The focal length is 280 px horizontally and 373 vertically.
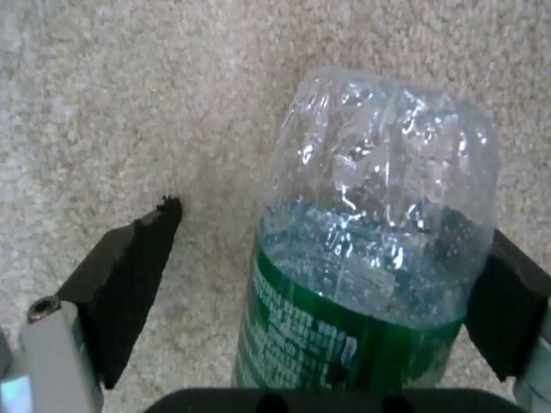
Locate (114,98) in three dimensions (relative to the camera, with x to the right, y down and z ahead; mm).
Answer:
(-67, -34, 114)

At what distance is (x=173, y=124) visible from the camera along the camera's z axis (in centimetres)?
11.7

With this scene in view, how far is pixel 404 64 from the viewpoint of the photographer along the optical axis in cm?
11.8

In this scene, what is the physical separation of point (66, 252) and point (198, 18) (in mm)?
95

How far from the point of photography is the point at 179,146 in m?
0.118

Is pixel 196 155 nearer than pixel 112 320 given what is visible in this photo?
No

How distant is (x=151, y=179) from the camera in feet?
0.392

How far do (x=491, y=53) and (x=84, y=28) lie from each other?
0.170 m

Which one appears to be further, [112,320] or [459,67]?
[459,67]

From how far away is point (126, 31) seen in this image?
111 mm

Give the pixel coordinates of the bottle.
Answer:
[368, 240]

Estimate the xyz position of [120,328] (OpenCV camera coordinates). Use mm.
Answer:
(-45, 26, 81)

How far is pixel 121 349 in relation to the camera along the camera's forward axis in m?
0.082

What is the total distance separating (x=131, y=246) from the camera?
86mm

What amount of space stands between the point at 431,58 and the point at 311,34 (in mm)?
52

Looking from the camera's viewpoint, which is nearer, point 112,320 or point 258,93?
point 112,320

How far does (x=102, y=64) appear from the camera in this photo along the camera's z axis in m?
0.112

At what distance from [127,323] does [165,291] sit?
0.043 m
